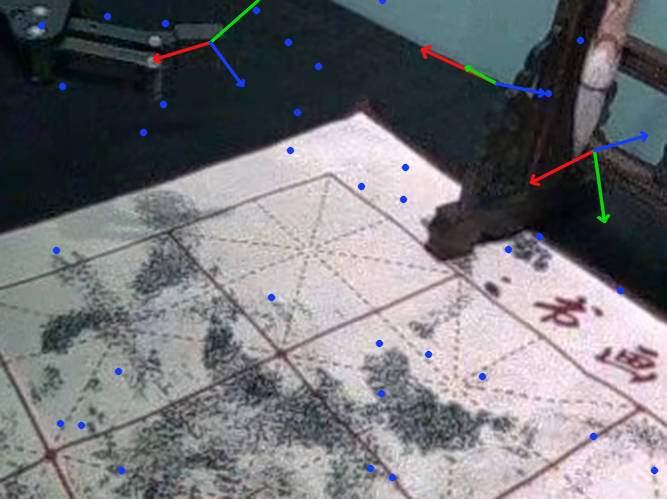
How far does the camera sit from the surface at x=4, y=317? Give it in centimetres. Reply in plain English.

Estimated at 32.2 centimeters.

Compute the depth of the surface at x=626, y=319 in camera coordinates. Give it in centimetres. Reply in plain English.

Somewhere near 34.7 centimeters.

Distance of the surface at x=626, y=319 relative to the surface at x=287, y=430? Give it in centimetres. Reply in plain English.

~15.9 centimeters

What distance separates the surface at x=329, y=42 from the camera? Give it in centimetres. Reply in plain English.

About 56.2 centimeters.

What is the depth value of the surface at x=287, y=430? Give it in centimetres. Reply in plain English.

Somewhere near 28.8 centimeters.

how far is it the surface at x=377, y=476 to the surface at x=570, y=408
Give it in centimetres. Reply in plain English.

Best guess: 8.3 centimeters.

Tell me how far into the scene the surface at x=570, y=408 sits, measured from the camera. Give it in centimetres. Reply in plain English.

The depth is 30.4 centimeters.

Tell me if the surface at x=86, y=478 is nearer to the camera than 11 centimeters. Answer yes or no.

No.

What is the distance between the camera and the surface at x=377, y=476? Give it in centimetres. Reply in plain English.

Roughly 27.4 centimeters.

